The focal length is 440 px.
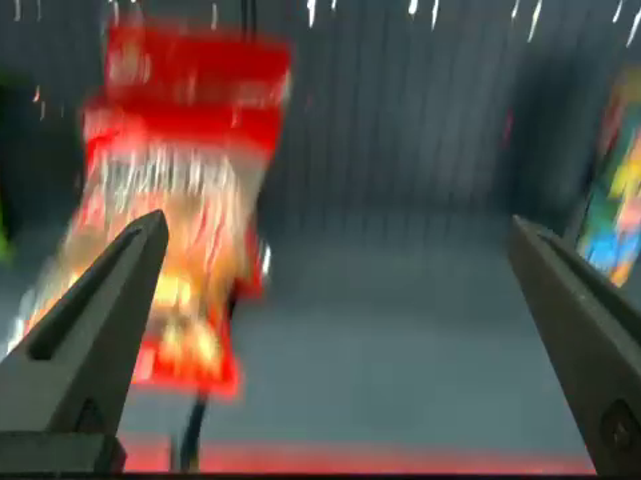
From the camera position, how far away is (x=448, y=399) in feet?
1.021

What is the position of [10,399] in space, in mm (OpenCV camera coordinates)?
(-48, 24, 64)

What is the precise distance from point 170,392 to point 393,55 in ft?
1.235

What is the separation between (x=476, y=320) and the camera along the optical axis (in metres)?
0.391

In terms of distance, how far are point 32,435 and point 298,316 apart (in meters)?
0.328

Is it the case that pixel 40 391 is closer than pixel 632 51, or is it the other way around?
pixel 40 391

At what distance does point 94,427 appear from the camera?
76 mm

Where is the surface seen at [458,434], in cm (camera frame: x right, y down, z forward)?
(9.0, 12.7, 28.6)

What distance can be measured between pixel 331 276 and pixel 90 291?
361mm

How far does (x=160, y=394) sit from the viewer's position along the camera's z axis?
295 millimetres

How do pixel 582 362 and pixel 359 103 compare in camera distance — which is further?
pixel 359 103

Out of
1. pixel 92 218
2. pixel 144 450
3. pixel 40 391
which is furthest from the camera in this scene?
pixel 92 218

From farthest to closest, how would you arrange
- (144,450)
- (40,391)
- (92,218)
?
(92,218) → (144,450) → (40,391)

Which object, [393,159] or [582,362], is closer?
[582,362]

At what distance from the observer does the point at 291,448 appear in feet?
0.878

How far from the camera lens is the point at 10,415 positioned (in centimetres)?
6.2

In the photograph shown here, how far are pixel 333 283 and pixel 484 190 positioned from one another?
223 mm

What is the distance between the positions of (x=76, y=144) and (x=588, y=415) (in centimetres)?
53.2

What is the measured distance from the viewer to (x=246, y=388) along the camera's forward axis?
0.307 meters

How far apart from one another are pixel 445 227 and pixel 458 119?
12.7 cm

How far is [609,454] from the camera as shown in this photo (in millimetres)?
83

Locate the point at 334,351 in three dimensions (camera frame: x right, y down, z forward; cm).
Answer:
(1.1, 8.9, 34.7)

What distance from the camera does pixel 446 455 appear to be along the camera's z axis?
0.891ft
